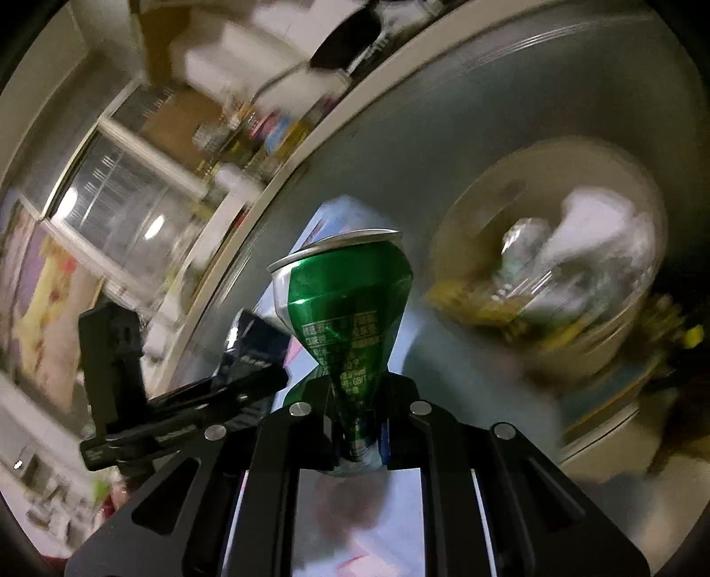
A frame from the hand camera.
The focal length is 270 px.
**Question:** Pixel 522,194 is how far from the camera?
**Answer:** Approx. 242mm.

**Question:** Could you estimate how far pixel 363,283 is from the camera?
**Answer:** Approx. 78mm.

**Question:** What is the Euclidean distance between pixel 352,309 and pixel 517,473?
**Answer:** Approx. 65mm.

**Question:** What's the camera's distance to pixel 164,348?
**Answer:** Approx. 1195mm.

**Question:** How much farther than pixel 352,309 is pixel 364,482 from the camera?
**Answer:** Approx. 69mm.

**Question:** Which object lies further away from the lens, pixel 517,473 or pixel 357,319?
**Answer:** Pixel 357,319.

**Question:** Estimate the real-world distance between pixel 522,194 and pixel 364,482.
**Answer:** Approx. 302mm.

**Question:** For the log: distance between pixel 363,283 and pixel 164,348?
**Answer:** Approx. 1572mm.

